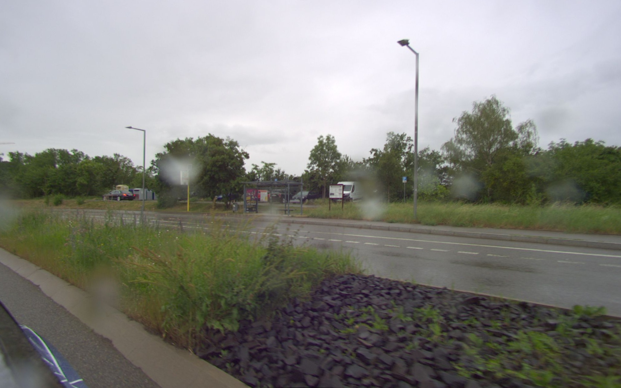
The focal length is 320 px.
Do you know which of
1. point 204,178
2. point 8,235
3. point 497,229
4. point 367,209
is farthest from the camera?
point 204,178

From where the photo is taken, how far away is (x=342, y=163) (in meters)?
35.5

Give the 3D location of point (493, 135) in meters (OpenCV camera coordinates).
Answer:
(18.27, -5.42, 31.44)

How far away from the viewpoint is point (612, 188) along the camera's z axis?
2451 centimetres

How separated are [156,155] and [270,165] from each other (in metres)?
17.5

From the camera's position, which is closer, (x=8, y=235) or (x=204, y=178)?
(x=8, y=235)

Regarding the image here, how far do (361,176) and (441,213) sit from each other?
23909 mm

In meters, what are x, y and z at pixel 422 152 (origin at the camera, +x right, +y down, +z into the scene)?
(21.24, -7.17, 58.50)

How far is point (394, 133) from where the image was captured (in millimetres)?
55322

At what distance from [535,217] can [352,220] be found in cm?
875

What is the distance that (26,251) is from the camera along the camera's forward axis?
776 cm

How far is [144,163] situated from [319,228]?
2547 cm

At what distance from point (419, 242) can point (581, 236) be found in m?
5.40

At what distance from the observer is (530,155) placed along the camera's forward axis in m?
29.9

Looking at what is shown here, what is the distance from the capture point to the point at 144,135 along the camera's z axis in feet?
110

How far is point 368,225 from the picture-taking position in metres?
15.3

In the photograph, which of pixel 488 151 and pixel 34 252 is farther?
pixel 488 151

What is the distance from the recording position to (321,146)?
1379 inches

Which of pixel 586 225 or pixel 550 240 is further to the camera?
pixel 586 225

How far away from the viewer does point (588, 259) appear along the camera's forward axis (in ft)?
23.8

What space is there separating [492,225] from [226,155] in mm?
20645

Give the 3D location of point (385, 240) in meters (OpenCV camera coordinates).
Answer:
(2.74, 1.58, 11.09)

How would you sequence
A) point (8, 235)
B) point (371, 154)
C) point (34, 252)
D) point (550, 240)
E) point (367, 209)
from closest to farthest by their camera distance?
1. point (34, 252)
2. point (550, 240)
3. point (8, 235)
4. point (367, 209)
5. point (371, 154)
